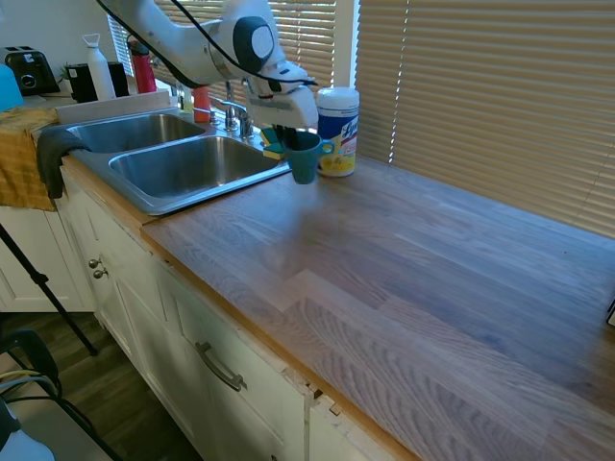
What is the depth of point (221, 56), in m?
0.61
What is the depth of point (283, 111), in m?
0.75
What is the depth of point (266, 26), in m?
0.63
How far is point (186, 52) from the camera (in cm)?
62.5
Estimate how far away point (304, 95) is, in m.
0.71
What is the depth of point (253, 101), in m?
0.82
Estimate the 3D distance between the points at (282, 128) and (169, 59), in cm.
25.8
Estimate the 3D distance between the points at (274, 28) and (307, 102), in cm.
13.9
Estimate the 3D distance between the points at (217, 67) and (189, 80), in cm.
6.8
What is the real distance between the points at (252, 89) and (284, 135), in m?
0.12
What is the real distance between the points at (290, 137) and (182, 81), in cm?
24.3
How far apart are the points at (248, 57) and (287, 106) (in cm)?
14.7
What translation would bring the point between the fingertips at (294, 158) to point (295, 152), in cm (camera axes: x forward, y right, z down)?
-2.1, 0.3, -1.1
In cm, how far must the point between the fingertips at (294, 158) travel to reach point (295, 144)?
4.1
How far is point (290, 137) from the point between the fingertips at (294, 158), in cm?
6.3
